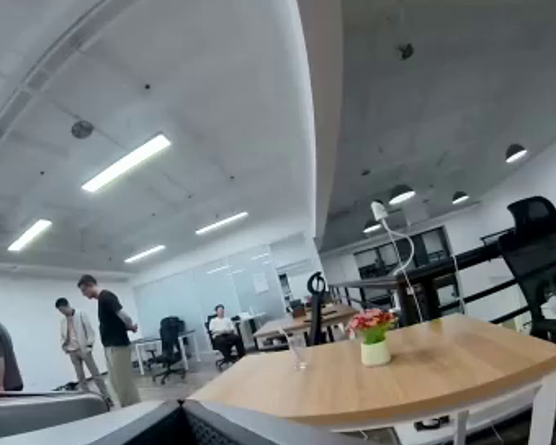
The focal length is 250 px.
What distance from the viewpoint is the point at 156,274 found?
5.825 m

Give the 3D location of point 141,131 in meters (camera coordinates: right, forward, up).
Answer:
(-1.709, 2.927, 1.302)

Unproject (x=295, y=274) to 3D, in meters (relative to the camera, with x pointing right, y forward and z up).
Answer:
(0.428, 5.854, -1.180)

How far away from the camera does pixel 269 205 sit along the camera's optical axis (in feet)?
20.626

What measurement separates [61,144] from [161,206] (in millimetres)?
2704

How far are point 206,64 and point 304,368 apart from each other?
9.775ft

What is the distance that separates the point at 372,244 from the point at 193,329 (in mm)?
4991

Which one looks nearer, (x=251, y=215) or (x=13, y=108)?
(x=13, y=108)

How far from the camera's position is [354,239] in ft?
21.861

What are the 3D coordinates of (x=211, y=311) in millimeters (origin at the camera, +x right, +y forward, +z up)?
(-1506, 5505, -2134)

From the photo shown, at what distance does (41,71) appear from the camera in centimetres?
139.6

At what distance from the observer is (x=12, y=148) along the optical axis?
1.874 metres

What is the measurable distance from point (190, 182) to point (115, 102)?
7.654ft

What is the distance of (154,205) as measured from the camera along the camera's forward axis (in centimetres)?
474.3

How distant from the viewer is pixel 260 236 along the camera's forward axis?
19.960 feet

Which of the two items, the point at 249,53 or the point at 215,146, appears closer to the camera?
the point at 249,53

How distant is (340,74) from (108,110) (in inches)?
97.30

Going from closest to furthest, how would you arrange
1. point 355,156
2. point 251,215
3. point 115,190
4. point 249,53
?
point 249,53, point 115,190, point 355,156, point 251,215

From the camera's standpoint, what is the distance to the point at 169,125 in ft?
10.121

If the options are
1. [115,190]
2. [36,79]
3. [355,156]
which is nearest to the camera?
[36,79]

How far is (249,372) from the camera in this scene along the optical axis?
3.380 feet

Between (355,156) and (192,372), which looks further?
(355,156)

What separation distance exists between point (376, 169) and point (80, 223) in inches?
260.63
